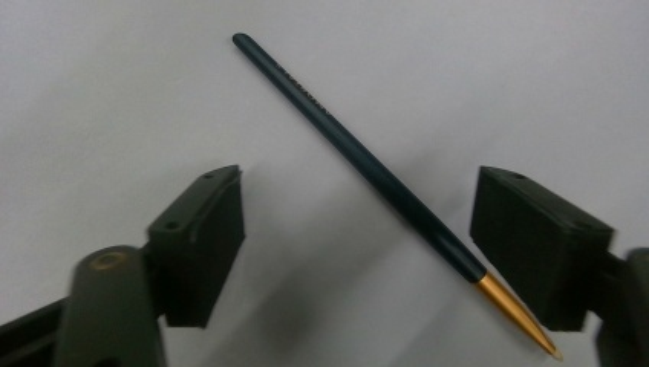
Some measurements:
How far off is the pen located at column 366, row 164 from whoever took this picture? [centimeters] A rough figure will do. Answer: 11 centimeters.
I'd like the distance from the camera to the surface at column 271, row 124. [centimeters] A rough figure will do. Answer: 11 centimeters.
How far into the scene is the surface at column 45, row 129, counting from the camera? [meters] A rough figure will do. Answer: 0.11 meters.
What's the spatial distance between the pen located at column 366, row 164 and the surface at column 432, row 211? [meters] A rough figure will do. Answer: 0.03 meters.
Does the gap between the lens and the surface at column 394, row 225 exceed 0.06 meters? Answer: Yes.
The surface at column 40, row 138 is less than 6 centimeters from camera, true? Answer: No.
